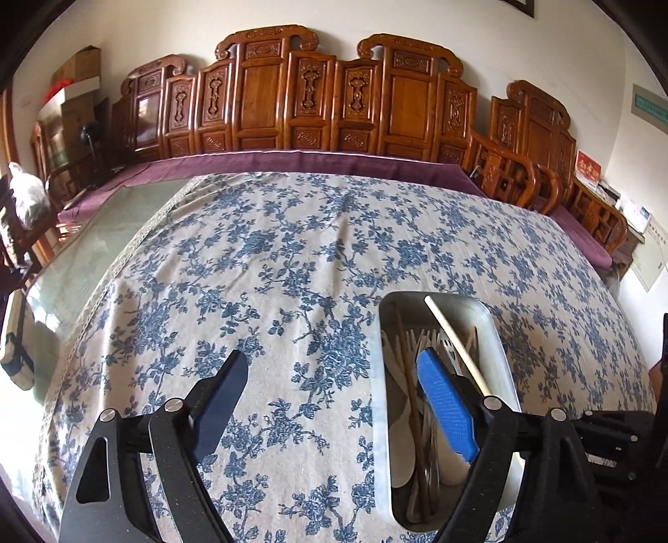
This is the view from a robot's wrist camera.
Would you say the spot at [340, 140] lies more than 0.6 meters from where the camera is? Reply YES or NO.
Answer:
YES
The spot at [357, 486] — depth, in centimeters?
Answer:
Looks like 15.8 centimeters.
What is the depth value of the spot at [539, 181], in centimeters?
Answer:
About 57.3 centimeters.
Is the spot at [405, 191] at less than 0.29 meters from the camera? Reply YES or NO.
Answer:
NO
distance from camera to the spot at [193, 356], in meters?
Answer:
Around 0.230 meters.
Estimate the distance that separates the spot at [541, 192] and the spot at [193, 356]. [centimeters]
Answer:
Roughly 114.2 centimeters.
